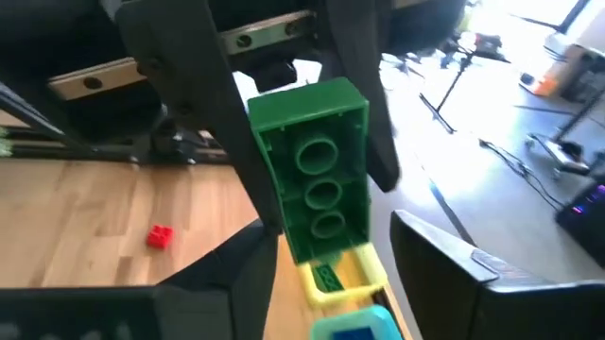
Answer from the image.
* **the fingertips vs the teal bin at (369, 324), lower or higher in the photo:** higher
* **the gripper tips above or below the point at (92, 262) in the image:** above
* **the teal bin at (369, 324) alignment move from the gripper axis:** 8.2 centimetres to the right, 33.3 centimetres down
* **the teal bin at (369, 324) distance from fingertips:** 43.2 centimetres
